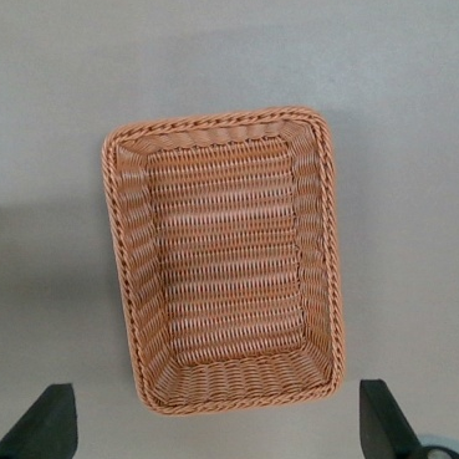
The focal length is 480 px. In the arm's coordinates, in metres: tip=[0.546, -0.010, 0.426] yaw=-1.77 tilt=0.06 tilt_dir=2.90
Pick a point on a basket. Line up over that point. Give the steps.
Basket: pixel (220, 199)
Where the gripper would land: (239, 204)
Gap right in the picture ~ -0.022 m
Gap up in the picture ~ 0.007 m
Picture right, in the arm's axes = (cos(yaw), sin(yaw)) = (cos(-1.77), sin(-1.77)) = (-0.198, -0.980)
Picture up, in the arm's axes = (-sin(yaw), cos(yaw)) = (0.980, -0.198)
Move = gap right * picture right + gap up * picture up = -0.022 * (-0.198, -0.980) + 0.007 * (0.980, -0.198) = (0.011, 0.020) m
Goal = tip + move = (0.546, -0.010) + (0.011, 0.020) = (0.557, 0.010) m
Length of the move = sqrt(0.011**2 + 0.020**2) = 0.023 m
Lined up to begin with (within 0.02 m)? 0.023 >= 0.02, so no
